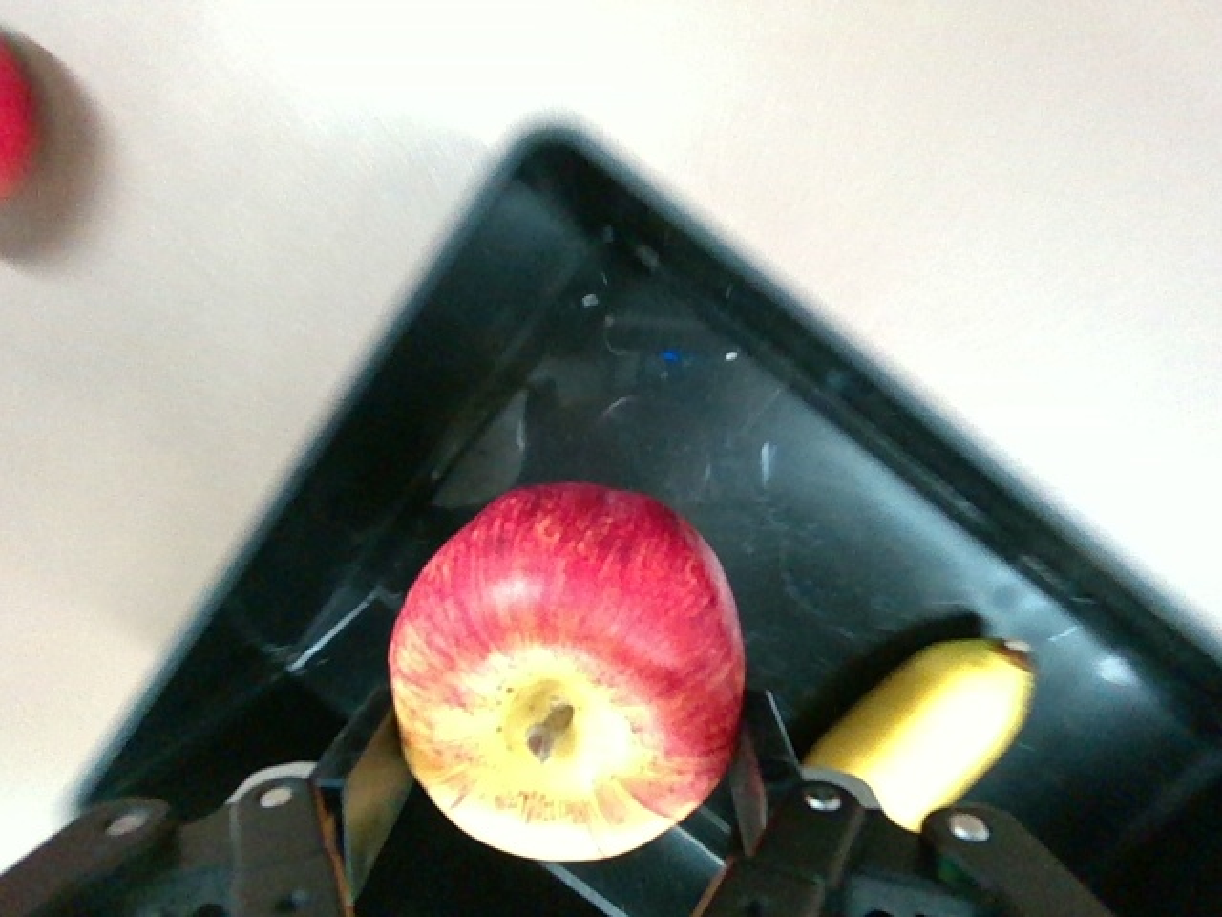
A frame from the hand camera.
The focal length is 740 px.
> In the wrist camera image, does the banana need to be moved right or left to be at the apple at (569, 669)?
Left
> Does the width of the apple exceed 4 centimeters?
Yep
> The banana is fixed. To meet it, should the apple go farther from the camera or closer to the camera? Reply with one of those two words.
Farther
